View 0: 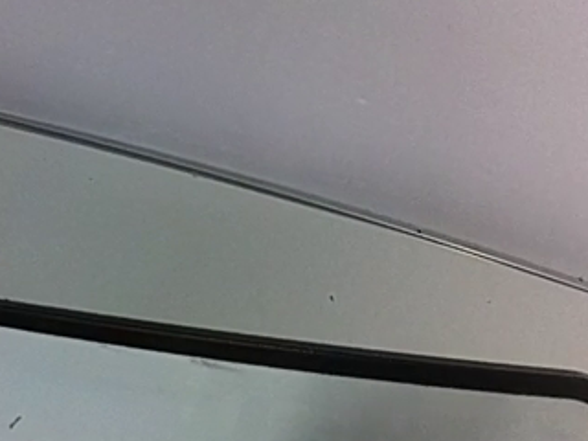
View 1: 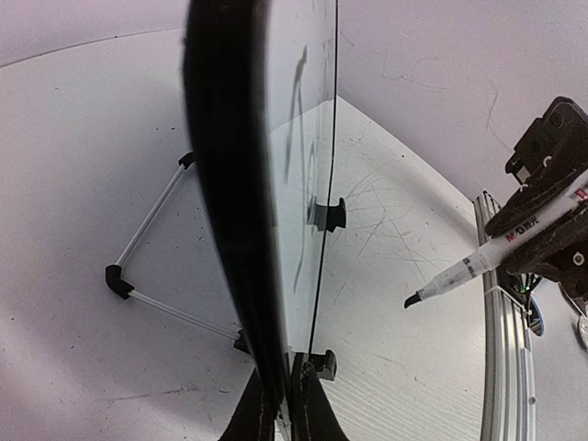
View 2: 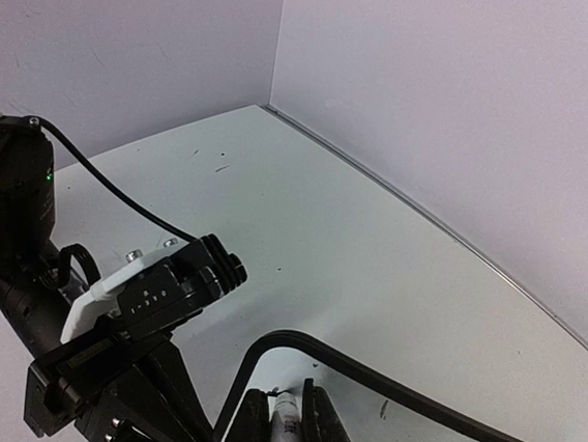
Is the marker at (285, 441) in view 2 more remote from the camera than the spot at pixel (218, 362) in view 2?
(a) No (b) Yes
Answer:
a
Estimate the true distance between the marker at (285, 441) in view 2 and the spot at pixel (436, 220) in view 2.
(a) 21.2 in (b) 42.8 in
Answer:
a
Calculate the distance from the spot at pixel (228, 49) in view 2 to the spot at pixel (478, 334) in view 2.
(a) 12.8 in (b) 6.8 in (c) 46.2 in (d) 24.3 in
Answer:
d
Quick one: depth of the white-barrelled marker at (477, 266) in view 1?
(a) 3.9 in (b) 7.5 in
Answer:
a
